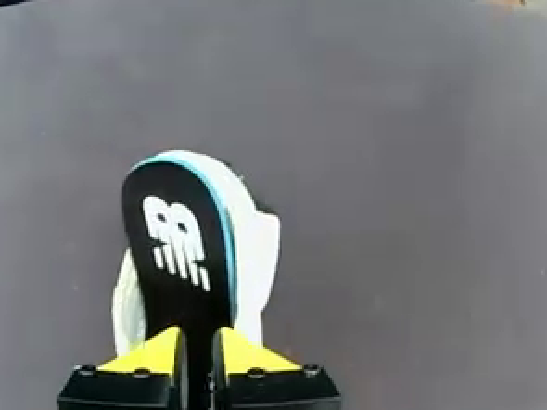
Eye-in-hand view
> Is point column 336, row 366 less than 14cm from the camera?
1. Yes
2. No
2
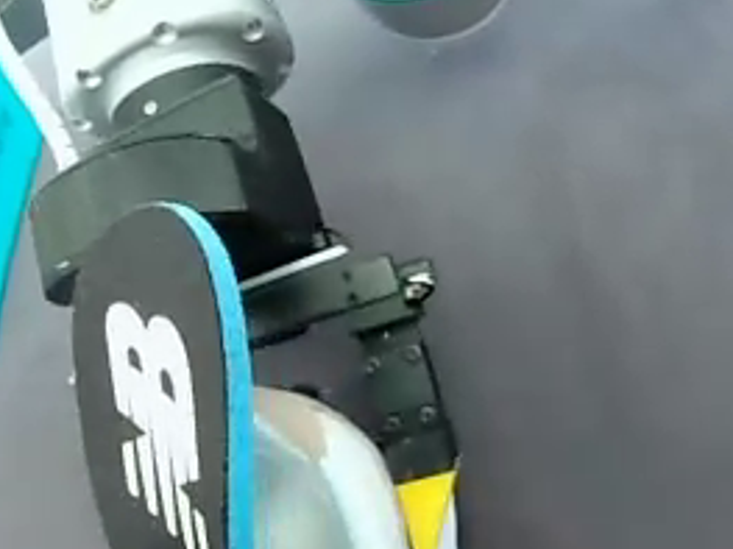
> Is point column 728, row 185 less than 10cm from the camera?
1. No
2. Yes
1
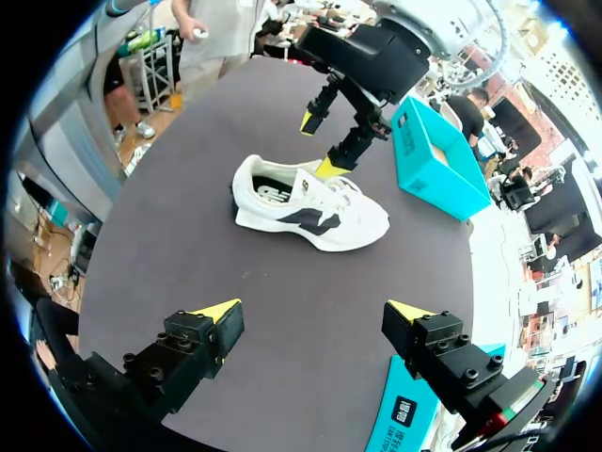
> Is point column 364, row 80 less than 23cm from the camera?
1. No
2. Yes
2
